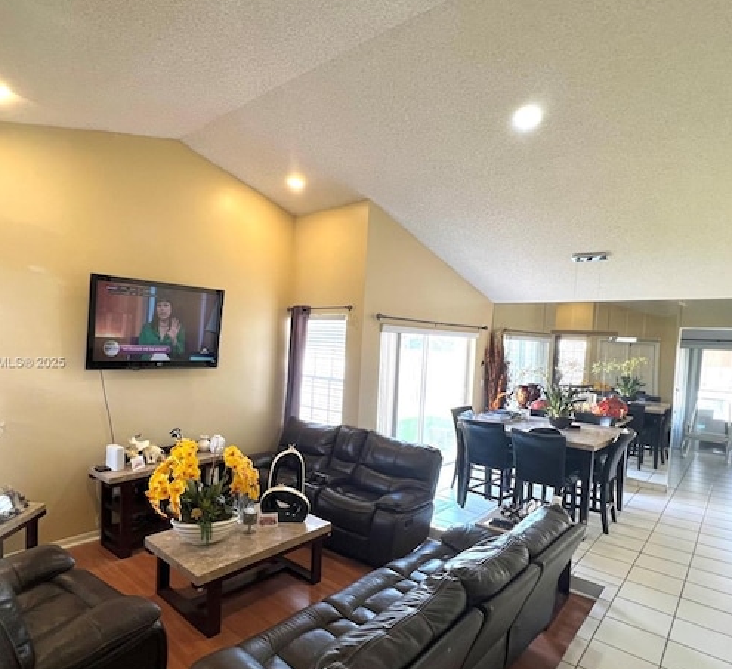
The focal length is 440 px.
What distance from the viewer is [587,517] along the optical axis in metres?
4.34

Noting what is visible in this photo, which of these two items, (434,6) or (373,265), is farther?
(373,265)

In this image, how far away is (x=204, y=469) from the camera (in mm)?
3765

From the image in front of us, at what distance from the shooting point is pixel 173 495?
237 cm

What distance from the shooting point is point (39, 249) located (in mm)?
3142

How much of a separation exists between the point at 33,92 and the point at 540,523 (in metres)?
3.83

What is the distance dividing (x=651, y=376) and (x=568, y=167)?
5002mm

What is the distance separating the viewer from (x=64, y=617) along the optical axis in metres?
1.81

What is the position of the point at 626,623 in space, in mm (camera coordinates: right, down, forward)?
(1632, 1827, 2702)

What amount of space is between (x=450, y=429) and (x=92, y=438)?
439 centimetres

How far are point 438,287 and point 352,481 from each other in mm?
2595

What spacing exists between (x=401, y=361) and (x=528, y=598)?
3219 mm

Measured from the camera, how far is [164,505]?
3.37 m

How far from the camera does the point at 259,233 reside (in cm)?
467

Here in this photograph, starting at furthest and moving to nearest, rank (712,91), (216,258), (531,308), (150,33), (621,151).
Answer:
(531,308)
(216,258)
(621,151)
(712,91)
(150,33)

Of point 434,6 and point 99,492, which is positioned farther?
point 99,492

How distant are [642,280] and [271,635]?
4.89 metres

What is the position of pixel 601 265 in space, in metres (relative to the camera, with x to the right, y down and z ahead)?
(2.45, -0.70, 4.74)

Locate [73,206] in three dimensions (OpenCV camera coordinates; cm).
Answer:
(-226, -98, 333)

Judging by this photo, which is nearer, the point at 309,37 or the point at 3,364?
the point at 309,37

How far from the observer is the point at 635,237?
4.10 metres

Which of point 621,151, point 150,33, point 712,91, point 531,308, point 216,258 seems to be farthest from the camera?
point 531,308

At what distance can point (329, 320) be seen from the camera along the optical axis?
472 centimetres
